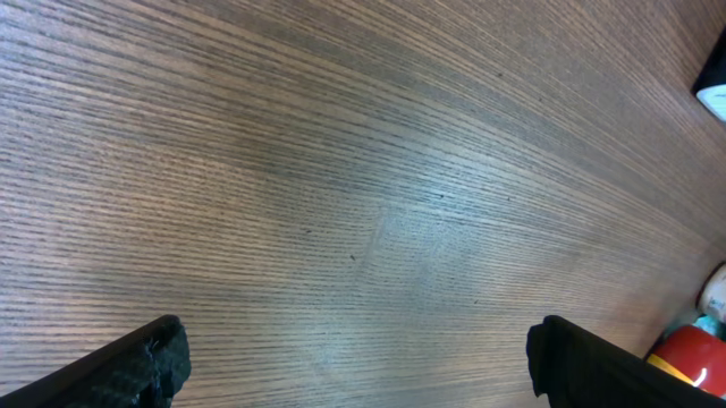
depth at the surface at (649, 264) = 31 centimeters
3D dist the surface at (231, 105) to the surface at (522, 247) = 18 centimeters
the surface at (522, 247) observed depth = 21 centimeters
